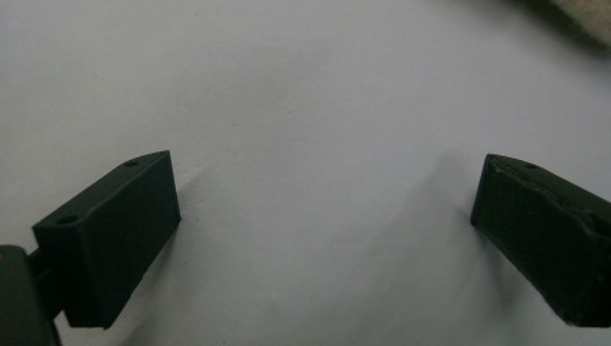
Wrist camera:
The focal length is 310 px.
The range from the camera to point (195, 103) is 4.6 inches.
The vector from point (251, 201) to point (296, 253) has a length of 0.9 inches.
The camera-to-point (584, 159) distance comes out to 4.4 inches.
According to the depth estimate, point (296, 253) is 3.7 inches from the camera.
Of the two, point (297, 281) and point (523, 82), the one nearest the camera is point (297, 281).
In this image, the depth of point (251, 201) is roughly 4.0 inches.
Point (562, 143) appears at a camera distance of 4.5 inches.
